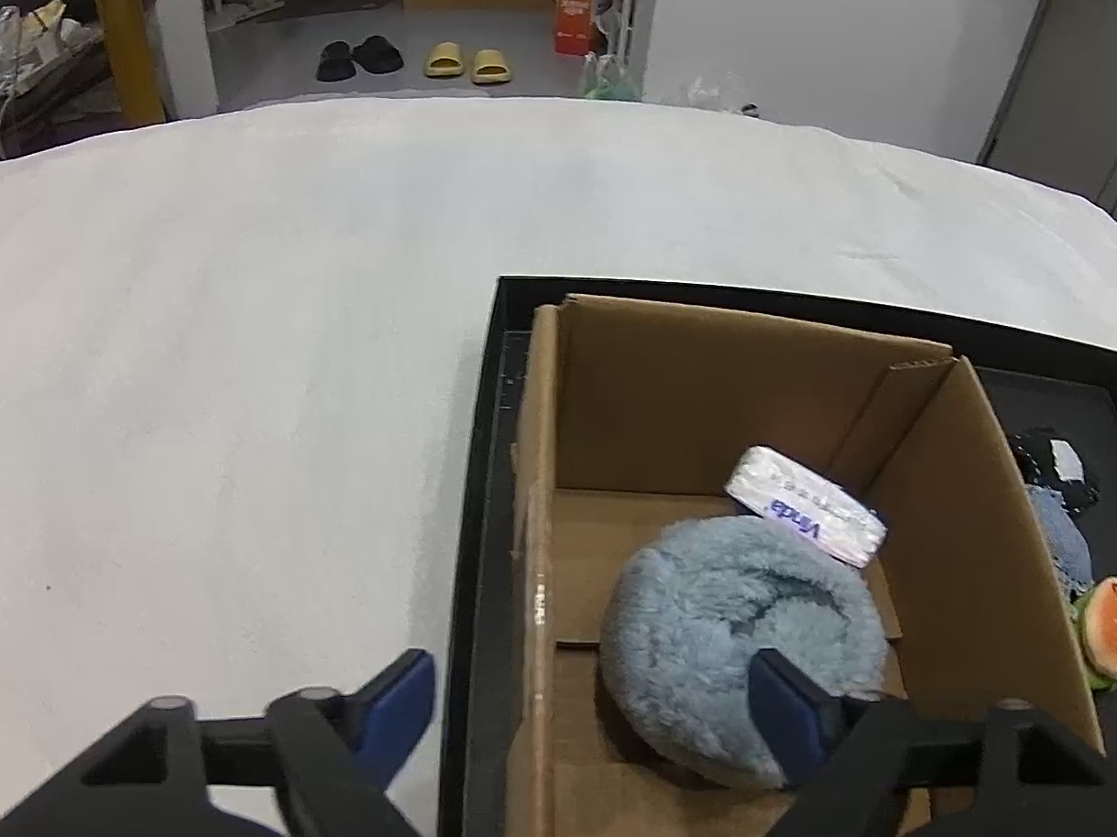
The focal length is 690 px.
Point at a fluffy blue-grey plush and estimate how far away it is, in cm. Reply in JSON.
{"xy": [739, 613], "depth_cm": 18.9}
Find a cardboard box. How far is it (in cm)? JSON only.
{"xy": [1005, 475], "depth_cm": 19.3}
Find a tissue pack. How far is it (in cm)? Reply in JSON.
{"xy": [804, 507], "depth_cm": 20.5}
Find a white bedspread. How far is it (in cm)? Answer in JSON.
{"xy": [190, 402], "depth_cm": 30.5}
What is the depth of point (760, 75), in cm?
128.6
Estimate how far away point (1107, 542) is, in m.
0.30
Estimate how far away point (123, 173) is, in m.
0.45
